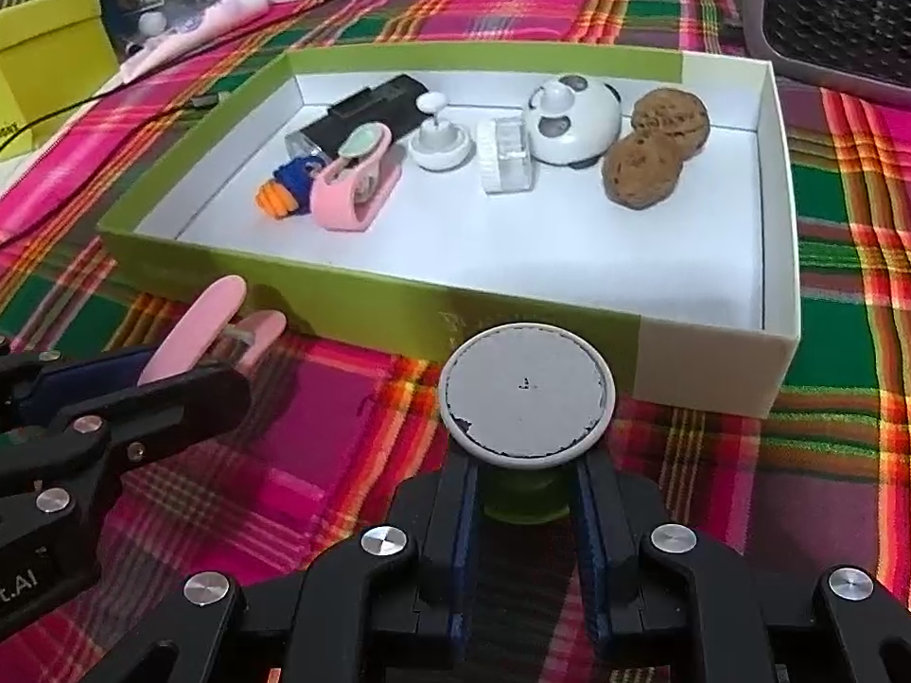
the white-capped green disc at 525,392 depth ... 10.8 cm
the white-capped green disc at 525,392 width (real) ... 3.3 cm
